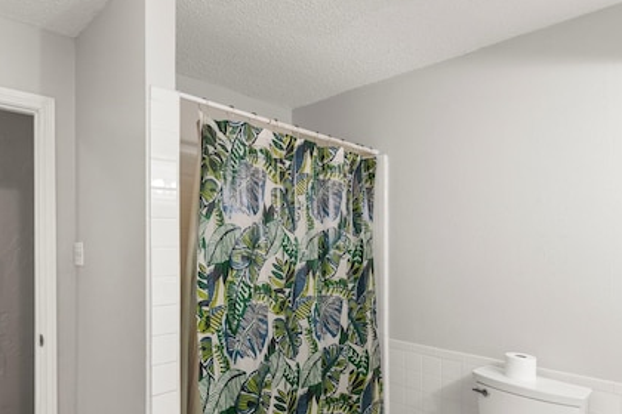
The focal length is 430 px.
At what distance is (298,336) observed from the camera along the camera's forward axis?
204 cm

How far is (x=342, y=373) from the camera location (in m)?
2.29

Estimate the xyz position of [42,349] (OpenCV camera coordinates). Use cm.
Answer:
(-126, 67, 183)

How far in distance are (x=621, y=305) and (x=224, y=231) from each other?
66.1 inches

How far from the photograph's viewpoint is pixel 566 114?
2176mm

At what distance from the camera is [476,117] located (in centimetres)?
243

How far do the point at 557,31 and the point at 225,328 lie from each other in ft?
6.57

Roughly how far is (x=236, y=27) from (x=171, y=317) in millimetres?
1374

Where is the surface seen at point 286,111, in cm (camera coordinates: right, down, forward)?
(-20, -70, 327)

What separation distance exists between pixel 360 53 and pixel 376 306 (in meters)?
1.44

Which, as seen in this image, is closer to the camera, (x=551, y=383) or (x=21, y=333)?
(x=551, y=383)

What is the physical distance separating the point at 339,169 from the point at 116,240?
3.95 ft

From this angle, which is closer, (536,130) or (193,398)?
(193,398)

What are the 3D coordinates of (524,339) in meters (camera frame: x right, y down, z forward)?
(1.00, 0.64, 2.20)

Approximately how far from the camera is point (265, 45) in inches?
89.2

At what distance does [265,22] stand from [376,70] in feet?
2.76

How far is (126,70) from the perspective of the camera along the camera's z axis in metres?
1.63

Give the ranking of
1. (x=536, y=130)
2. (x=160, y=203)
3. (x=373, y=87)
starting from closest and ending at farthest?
(x=160, y=203) < (x=536, y=130) < (x=373, y=87)

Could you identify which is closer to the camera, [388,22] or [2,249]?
[388,22]

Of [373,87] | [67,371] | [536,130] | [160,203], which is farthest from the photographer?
[373,87]

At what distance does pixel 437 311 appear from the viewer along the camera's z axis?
8.12ft

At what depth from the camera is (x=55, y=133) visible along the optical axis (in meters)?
1.92

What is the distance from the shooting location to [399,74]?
8.92ft
